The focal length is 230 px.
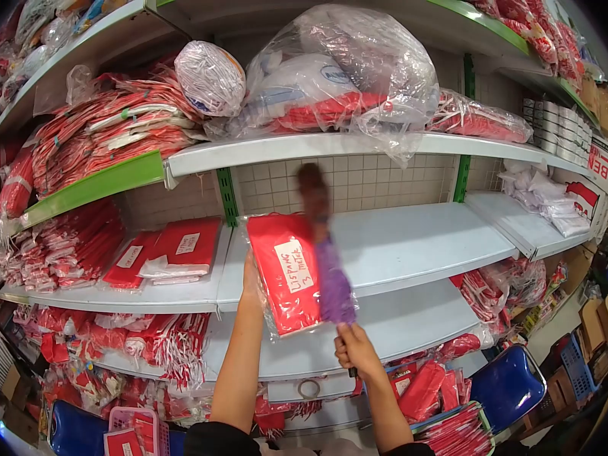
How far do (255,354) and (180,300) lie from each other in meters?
0.221

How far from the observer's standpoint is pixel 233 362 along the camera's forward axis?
33.0 cm

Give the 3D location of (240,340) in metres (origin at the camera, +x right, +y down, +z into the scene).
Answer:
(-0.109, 0.195, 0.361)

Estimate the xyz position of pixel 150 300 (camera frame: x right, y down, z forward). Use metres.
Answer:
(-0.358, 0.169, 0.443)

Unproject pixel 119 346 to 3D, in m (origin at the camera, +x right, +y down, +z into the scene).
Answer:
(-0.687, 0.444, 0.583)

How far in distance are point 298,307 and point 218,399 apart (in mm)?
232

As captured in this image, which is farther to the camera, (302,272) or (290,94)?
(302,272)

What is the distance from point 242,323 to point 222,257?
9.76 inches

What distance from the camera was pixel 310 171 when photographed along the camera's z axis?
50.3cm

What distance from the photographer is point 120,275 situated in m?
0.489

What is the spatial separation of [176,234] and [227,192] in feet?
0.658

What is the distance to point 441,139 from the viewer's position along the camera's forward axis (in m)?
0.330

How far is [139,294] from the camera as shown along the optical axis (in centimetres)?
45.5

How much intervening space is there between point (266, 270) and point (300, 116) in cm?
28.7

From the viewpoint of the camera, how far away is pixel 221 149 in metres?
0.294

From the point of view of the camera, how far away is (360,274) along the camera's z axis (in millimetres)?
509

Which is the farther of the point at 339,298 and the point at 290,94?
the point at 339,298

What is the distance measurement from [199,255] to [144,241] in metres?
0.261

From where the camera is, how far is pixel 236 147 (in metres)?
0.298

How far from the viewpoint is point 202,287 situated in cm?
48.9
